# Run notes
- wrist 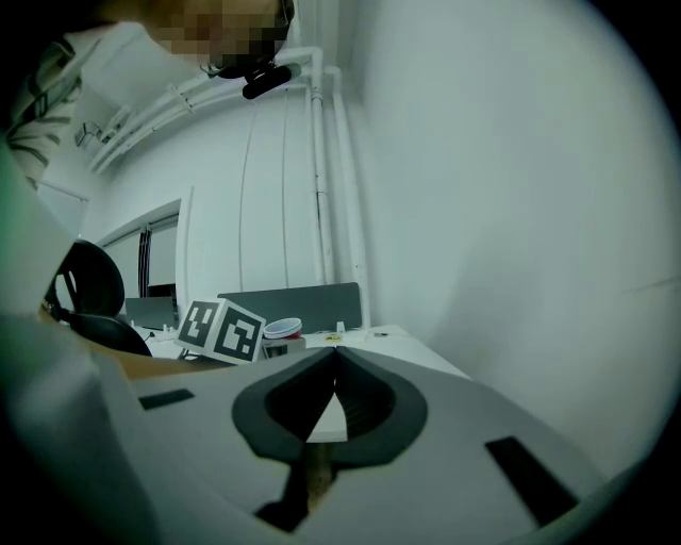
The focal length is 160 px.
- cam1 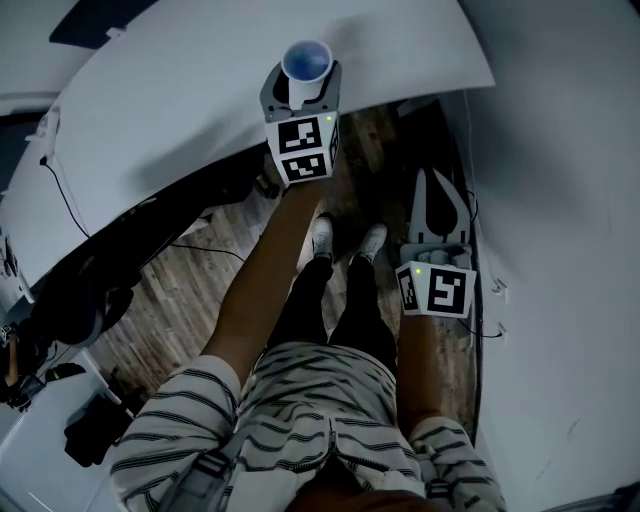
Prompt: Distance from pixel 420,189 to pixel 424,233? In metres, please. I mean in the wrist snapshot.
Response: roughly 0.20 metres

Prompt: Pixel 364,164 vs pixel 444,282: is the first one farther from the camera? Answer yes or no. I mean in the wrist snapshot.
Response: yes

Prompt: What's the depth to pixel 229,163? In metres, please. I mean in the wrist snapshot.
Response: roughly 0.95 metres

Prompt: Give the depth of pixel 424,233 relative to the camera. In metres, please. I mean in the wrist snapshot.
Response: roughly 0.65 metres

